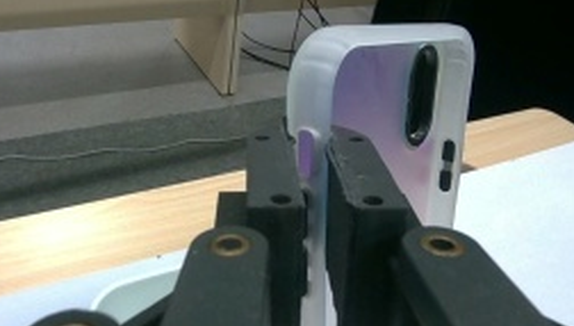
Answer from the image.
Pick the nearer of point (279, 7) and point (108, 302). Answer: point (108, 302)
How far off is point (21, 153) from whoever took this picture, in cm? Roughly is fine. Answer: about 141 centimetres
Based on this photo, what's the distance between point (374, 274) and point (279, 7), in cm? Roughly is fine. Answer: about 168 centimetres
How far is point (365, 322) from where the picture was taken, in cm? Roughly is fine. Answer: about 9 centimetres
